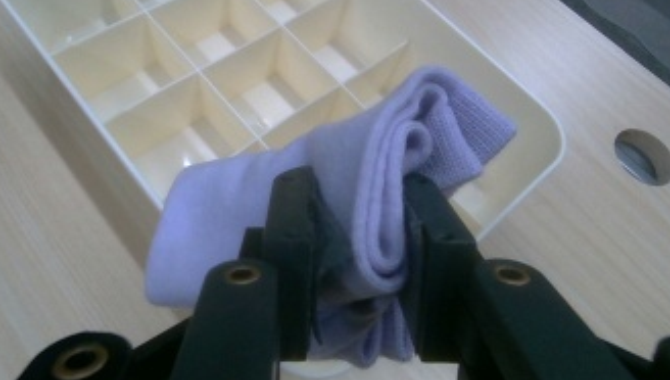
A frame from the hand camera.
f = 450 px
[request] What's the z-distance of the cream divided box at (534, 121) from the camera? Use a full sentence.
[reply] From the lens, the cream divided box at (534, 121) is about 25.4 cm away.
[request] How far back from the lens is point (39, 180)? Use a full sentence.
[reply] From where the picture was taken, point (39, 180) is about 26.0 cm away.
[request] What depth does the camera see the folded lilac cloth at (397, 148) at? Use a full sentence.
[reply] In this image, the depth of the folded lilac cloth at (397, 148) is roughly 8.9 cm.
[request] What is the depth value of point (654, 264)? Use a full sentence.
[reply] Point (654, 264) appears at a camera distance of 31.0 cm.
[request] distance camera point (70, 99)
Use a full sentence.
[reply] The estimated depth of point (70, 99) from the camera is 28.4 cm.
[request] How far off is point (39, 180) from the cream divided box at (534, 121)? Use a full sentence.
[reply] The real-world distance between the cream divided box at (534, 121) and point (39, 180) is approximately 29.4 cm.
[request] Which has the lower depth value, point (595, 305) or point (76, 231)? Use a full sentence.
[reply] Between point (595, 305) and point (76, 231), the lens is nearest to point (76, 231).
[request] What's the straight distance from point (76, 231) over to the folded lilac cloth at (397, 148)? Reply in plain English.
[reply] Straight-line distance, point (76, 231) to the folded lilac cloth at (397, 148): 23.4 cm.
